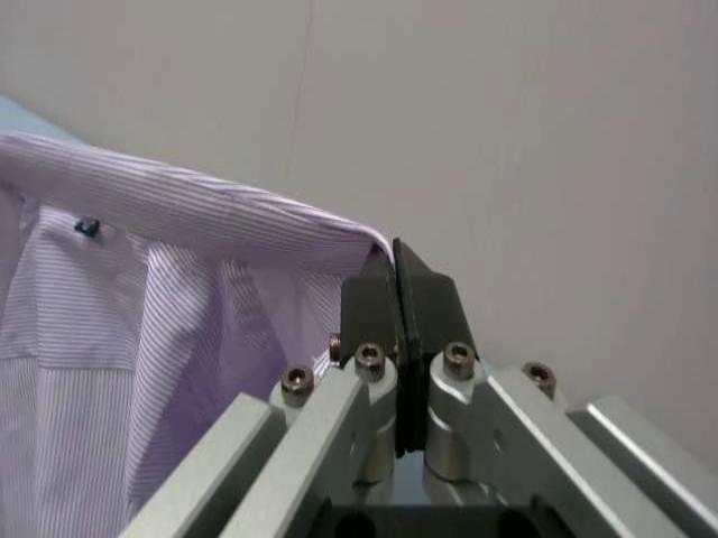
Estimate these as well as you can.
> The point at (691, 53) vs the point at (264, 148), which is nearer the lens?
point at (691, 53)
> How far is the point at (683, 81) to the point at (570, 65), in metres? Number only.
0.132
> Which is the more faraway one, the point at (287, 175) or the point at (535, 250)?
point at (287, 175)
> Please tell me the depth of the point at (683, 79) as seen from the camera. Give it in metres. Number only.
0.460
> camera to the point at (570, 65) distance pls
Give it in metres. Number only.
0.501
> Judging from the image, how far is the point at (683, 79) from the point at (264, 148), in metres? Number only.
0.643
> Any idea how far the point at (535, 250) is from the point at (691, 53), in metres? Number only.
0.255
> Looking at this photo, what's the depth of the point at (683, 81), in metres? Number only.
0.461
